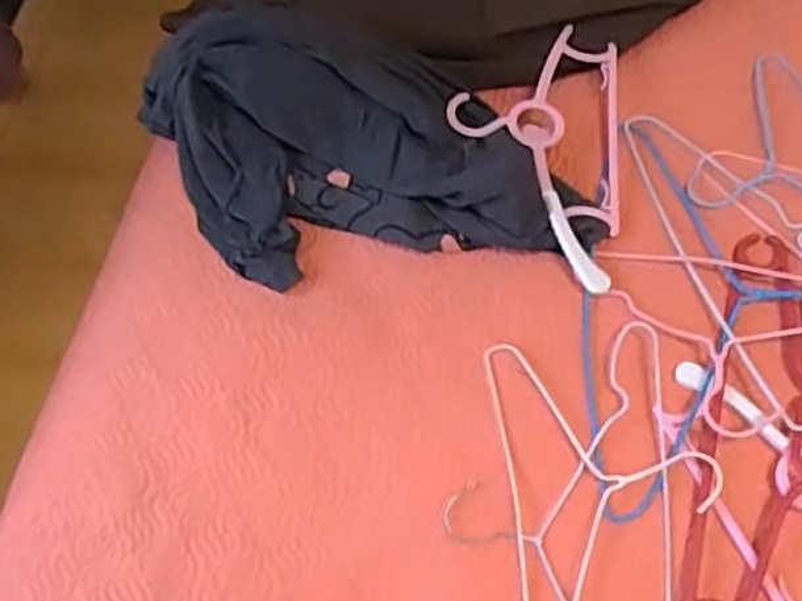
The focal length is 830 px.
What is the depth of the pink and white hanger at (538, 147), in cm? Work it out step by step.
Endpoints: (572, 25), (574, 277)
True size ~ 24.7 cm
Size in pixels = sqrt((574 - 572)**2 + (277 - 25)**2) = 252 px
Distance = focal length * true size / size in pixels = 830 * 24.7 / 252 = 81.4 cm
